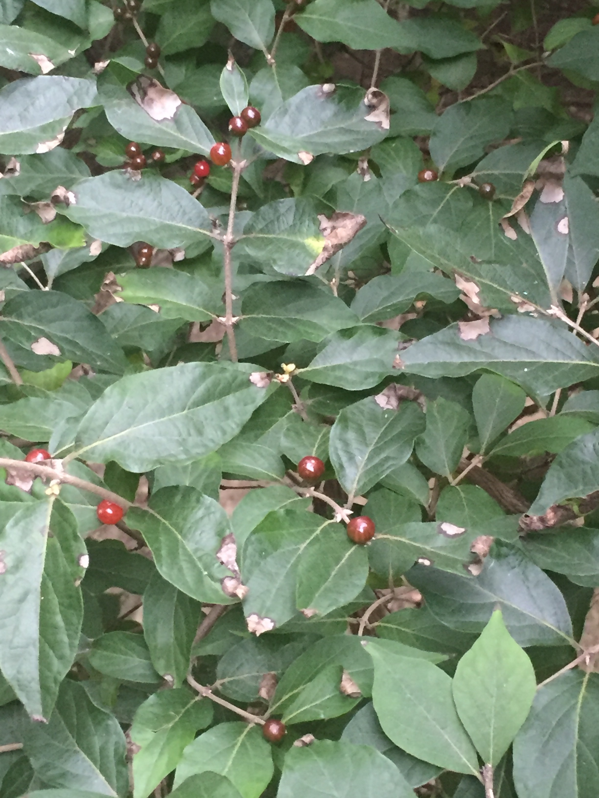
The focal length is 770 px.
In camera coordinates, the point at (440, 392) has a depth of two hundred seventy-two millimetres.
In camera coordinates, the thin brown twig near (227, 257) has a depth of two hundred forty-nine millimetres.
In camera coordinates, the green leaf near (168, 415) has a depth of two hundred one millimetres.
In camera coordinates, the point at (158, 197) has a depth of two hundred forty-six millimetres.
